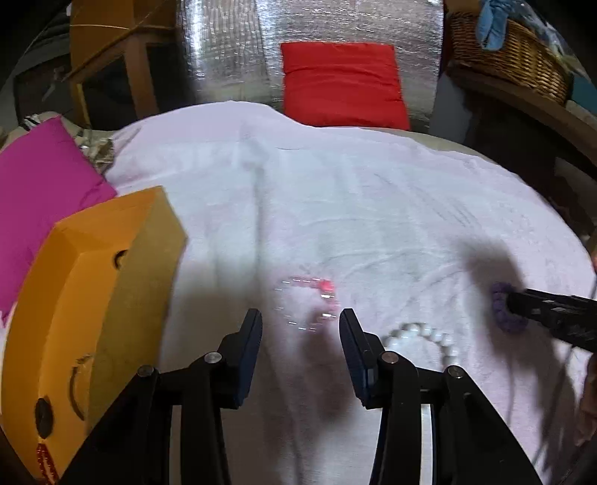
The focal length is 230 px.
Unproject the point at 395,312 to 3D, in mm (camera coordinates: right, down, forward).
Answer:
(70, 40, 151)

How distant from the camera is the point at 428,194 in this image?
25.1 centimetres

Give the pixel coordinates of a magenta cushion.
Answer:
[40,186]

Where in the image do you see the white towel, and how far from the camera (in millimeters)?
(335,194), 253 millimeters

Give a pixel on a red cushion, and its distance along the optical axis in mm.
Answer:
[341,89], 544 mm

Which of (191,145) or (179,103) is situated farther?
(179,103)

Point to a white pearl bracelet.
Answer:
(427, 334)

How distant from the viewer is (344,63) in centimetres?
53.3

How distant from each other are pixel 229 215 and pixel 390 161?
0.255m

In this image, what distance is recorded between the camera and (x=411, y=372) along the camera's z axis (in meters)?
0.061

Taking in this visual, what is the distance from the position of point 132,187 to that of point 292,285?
1.325 ft

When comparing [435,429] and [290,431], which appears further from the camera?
[290,431]

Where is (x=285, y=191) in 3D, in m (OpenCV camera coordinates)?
(-0.015, -0.076, 0.261)

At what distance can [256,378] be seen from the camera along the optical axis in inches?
5.11

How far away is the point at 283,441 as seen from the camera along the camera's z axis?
4.01 inches

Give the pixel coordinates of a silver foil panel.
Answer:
[231, 56]

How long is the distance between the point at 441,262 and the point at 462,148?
1.799ft

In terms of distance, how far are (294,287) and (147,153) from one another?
455 millimetres

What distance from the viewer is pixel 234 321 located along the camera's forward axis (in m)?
0.158

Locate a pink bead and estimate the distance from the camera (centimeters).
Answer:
[311, 302], 16.3 centimeters

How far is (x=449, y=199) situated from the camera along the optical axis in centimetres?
24.6

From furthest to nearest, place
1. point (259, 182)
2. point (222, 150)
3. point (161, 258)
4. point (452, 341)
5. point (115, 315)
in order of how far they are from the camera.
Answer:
1. point (222, 150)
2. point (259, 182)
3. point (161, 258)
4. point (452, 341)
5. point (115, 315)

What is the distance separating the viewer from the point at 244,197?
10.30 inches
